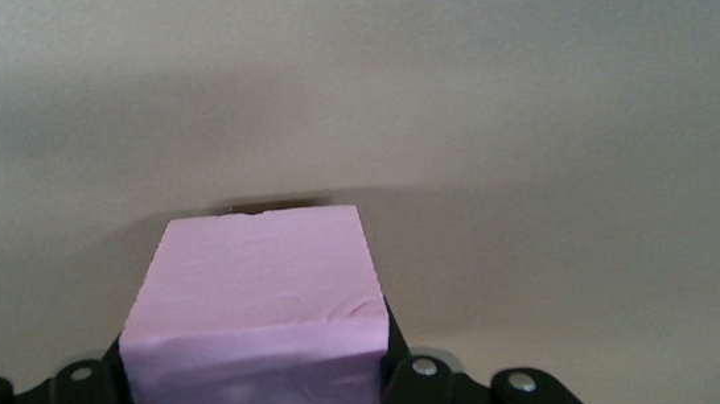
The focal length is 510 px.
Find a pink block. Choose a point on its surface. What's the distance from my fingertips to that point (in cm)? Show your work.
Where the fingertips would meet: at (266, 313), depth ~ 16.4 cm
Pink block: at (254, 337), depth ~ 11.0 cm
Ahead = object depth - fingertip depth = 11.0 - 16.4 = -5.4 cm
Right of the fingertips ~ 0.1 cm
Down from the fingertips ~ -1.5 cm
Straight-line distance = sqrt(ahead**2 + right**2 + down**2) = sqrt((-5.4)**2 + 0.1**2 + (-1.5)**2) = 5.6 cm
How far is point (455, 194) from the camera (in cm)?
19.3
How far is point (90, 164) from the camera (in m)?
0.183
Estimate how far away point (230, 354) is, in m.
0.110
